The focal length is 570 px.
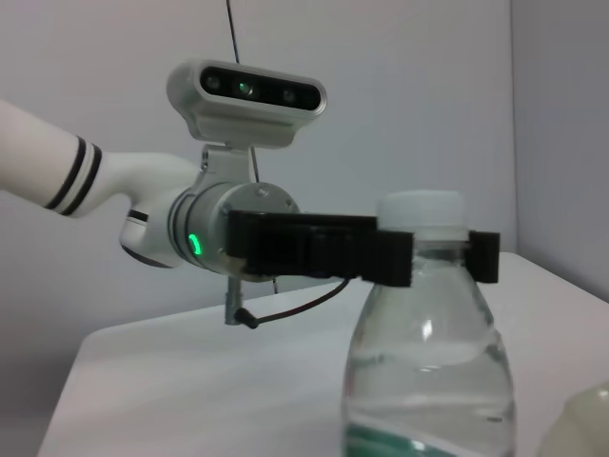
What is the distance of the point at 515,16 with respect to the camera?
0.773m

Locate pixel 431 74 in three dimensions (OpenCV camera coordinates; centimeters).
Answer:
(16.3, -20.9, 78.3)

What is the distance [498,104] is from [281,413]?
0.536 metres

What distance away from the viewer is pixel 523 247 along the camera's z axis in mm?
859

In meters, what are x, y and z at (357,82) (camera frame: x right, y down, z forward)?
(0.061, -0.195, 0.765)

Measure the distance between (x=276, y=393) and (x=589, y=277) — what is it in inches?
16.28

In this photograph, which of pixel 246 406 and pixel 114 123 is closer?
pixel 246 406

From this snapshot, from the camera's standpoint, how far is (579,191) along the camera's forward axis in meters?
0.697

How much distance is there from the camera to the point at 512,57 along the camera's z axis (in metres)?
0.799

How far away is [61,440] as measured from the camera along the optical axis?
0.520m

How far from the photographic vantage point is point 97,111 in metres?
0.702

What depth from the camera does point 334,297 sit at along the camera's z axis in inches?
29.68

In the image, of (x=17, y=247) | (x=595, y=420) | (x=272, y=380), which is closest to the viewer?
(x=595, y=420)

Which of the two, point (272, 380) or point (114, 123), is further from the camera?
point (114, 123)

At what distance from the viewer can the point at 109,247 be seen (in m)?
0.739

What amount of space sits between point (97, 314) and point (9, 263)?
123mm

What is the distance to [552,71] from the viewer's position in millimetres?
710

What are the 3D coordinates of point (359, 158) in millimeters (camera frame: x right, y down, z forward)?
(66, -98, 795)

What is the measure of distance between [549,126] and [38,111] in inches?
24.59

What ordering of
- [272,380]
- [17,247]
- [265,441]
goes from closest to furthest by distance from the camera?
[265,441]
[272,380]
[17,247]

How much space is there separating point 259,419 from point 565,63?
526 millimetres

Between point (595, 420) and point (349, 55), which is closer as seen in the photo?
point (595, 420)

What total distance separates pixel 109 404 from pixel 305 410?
0.653 ft
